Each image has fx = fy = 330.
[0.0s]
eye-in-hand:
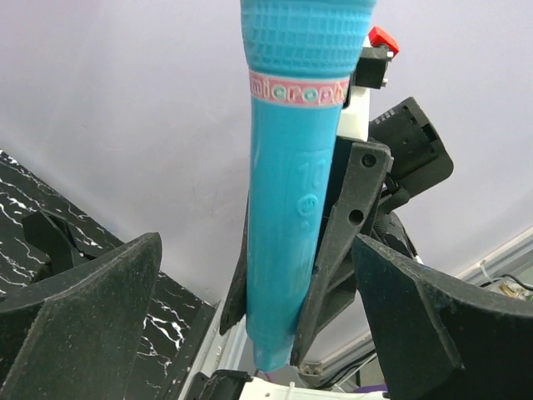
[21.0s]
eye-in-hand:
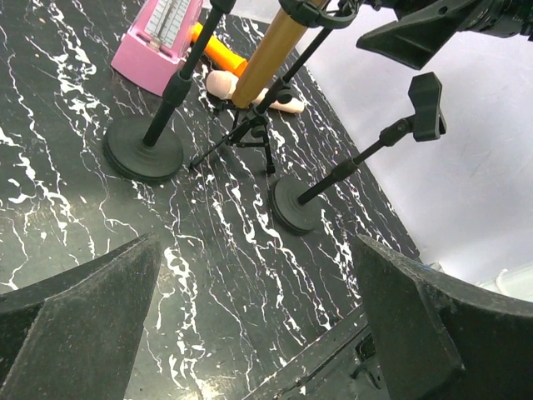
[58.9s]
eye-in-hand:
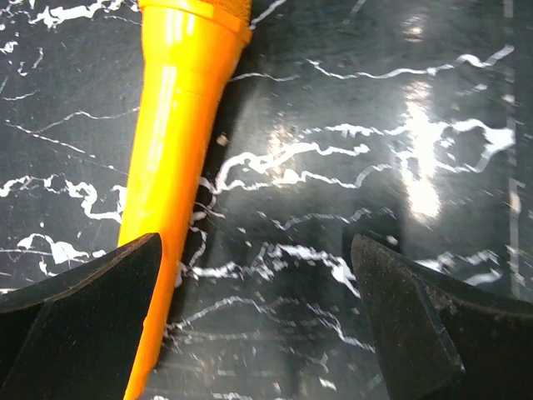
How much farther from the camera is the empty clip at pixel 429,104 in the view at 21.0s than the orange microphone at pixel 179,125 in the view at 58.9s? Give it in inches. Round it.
9 inches
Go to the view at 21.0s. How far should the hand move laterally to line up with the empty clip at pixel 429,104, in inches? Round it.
right 8 inches
